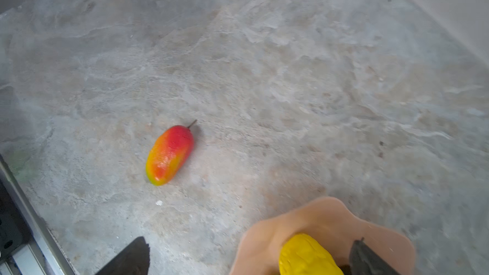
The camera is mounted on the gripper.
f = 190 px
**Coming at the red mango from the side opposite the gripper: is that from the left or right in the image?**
Left

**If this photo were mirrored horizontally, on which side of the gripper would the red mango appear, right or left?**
Right

